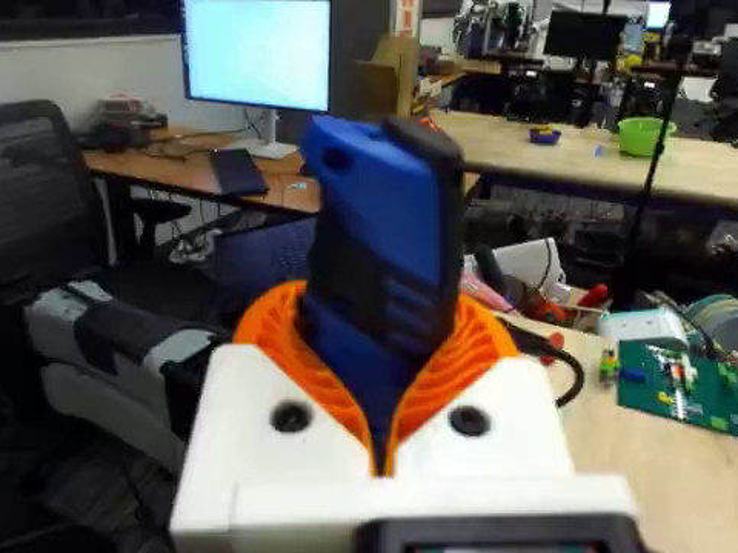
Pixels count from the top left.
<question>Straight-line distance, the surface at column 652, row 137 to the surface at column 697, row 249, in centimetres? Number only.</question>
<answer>50</answer>
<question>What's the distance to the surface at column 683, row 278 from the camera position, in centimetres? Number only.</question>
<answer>213</answer>
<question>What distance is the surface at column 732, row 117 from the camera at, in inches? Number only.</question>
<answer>216</answer>
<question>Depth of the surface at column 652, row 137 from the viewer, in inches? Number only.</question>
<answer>89</answer>
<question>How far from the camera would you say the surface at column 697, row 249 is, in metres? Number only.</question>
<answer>2.31</answer>
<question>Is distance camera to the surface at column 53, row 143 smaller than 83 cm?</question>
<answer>no</answer>
